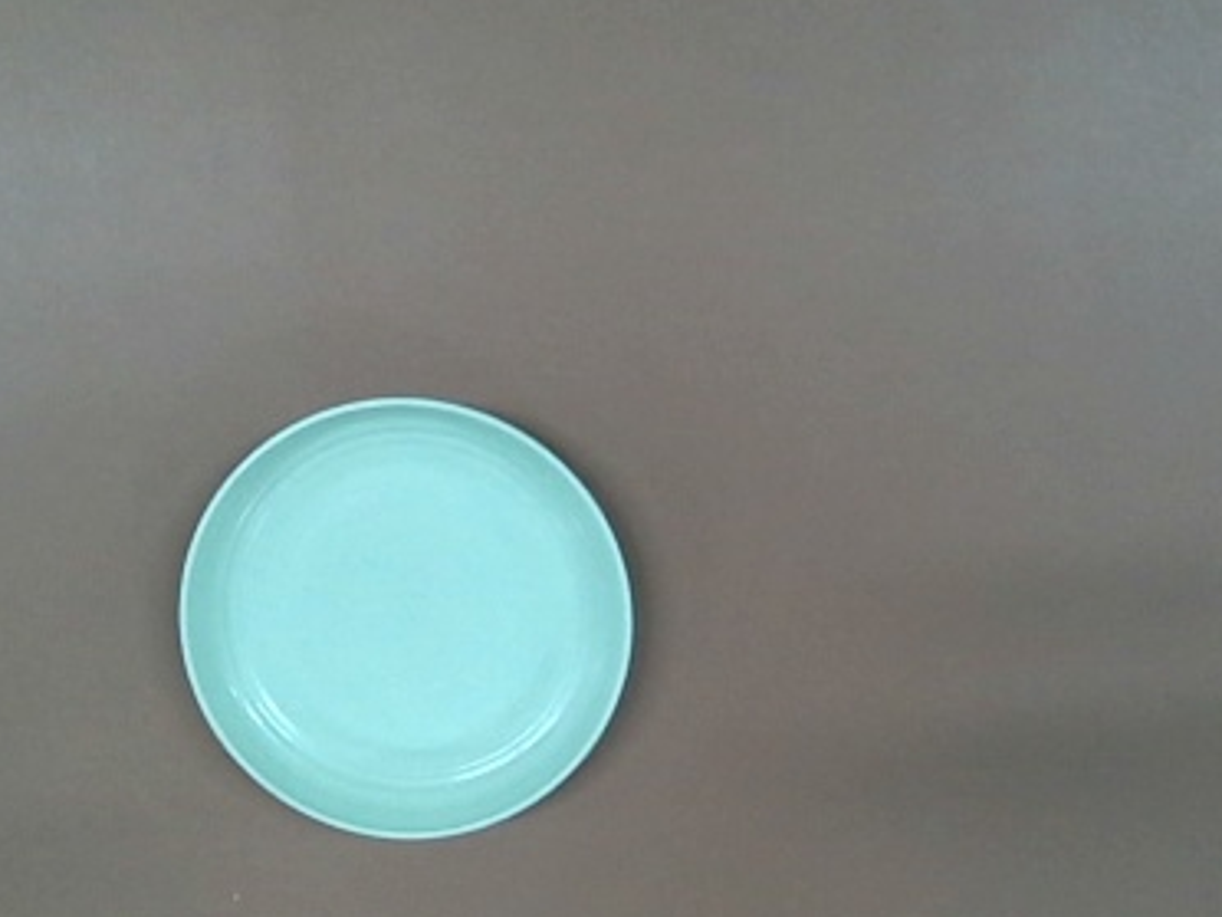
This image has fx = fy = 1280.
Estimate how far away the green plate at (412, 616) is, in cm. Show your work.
Physical size ≈ 20.1 cm
Edges: (179, 619), (635, 619)
Apparent size = 635 - 179 = 456 px
Distance from the camera = focal length · physical size / apparent size = 1280 · 20.1 / 456 = 56.4 cm
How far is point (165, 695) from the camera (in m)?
0.592
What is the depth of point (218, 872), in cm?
60.8
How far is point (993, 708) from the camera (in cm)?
58.3
